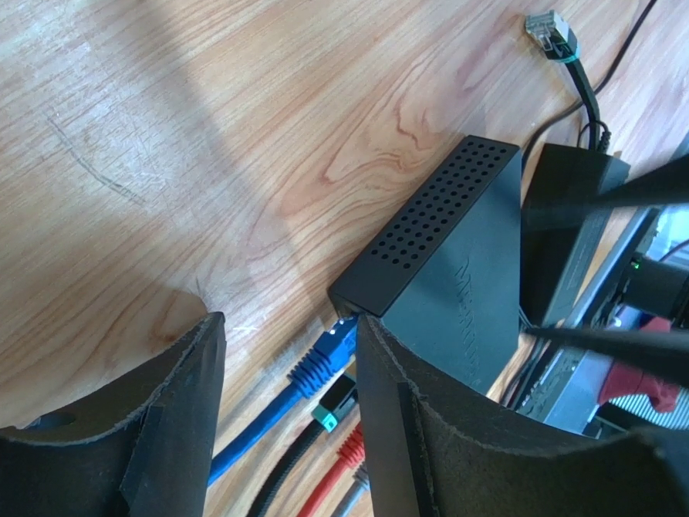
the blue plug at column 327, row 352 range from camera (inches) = 7
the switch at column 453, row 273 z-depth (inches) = 8
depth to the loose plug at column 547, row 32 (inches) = 9
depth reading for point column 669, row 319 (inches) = 24
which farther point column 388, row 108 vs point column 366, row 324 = point column 388, row 108
